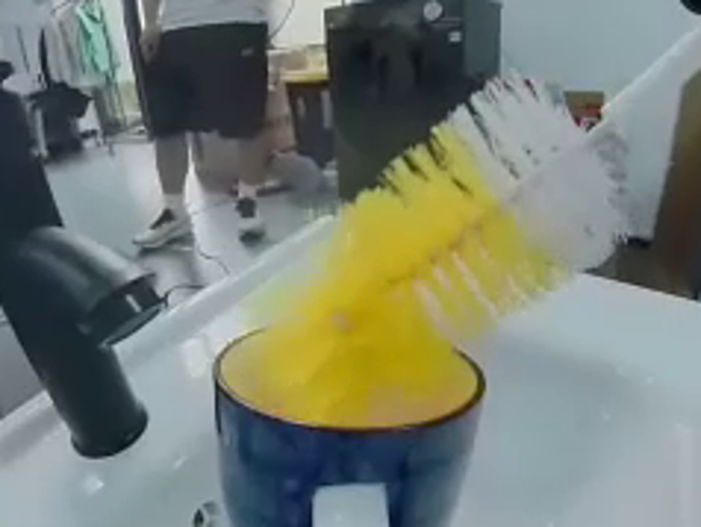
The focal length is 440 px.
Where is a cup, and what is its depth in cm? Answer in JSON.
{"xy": [278, 460], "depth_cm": 10.7}
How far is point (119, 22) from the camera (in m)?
3.374
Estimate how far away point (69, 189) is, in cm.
283.2
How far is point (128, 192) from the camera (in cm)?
257.1
